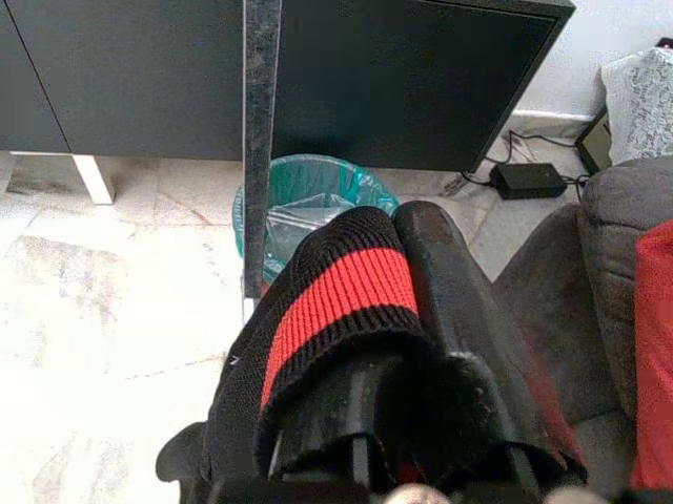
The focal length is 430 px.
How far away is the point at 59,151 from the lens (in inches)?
26.72

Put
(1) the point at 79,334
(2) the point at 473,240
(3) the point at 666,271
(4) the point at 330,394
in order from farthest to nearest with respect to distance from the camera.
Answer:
(2) the point at 473,240
(1) the point at 79,334
(3) the point at 666,271
(4) the point at 330,394

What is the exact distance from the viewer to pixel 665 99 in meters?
1.03

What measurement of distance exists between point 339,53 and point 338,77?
3.9 cm

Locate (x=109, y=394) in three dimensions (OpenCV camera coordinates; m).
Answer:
(-0.356, 0.230, 0.658)

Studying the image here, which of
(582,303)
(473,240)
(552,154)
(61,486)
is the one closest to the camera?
(582,303)

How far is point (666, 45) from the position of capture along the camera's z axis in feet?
3.68

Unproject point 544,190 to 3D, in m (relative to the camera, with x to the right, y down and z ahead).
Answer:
(0.561, -0.156, 1.137)

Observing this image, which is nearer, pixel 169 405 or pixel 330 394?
pixel 330 394

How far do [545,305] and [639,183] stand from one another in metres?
0.17

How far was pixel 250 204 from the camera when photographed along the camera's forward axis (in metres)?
0.32

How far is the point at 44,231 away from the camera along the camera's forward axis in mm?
800

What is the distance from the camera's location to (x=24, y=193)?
83.8cm

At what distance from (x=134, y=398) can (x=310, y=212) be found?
0.40m

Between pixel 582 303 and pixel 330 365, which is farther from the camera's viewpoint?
pixel 582 303

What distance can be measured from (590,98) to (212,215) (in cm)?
112.3

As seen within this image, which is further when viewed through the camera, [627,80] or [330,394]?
[627,80]

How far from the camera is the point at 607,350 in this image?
38.9 cm

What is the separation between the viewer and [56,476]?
58.7 centimetres

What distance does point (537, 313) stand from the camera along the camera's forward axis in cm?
51.7

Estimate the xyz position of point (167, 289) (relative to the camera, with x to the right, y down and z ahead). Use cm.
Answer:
(-31.1, 7.6, 77.4)

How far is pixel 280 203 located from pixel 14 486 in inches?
21.89

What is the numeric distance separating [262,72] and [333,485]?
226 millimetres
